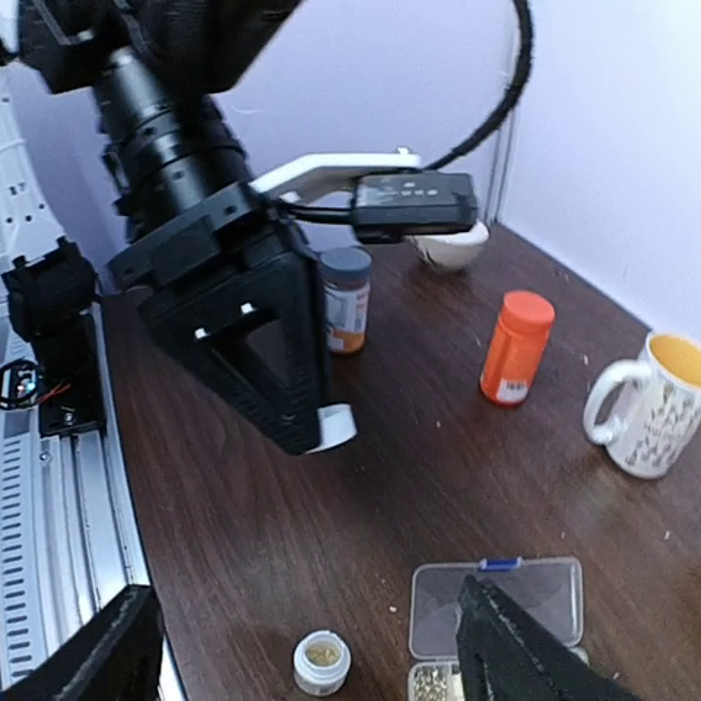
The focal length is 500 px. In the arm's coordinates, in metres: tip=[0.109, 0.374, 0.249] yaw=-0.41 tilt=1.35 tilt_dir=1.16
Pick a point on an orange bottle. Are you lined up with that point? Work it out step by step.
Orange bottle: pixel (525, 320)
Spot straight below the gripper: below the image
Offset right in the image ≈ 0.201 m
Offset up in the image ≈ 0.311 m
Image right, in the arm's axes = (cos(yaw), sin(yaw)) = (cos(-0.41), sin(-0.41)) = (0.917, -0.399)
Image up, in the arm's axes = (-sin(yaw), cos(yaw)) = (0.399, 0.917)
Move = offset right · image right + offset up · image up = 0.201 · (0.917, -0.399) + 0.311 · (0.399, 0.917) = (0.308, 0.205) m
Target = tip + move = (0.109, 0.374) + (0.308, 0.205) = (0.417, 0.579) m
Length of the move = √(0.308² + 0.205²) = 0.370 m
Lined up (within 0.02 m)? 0.370 ≥ 0.02, so no
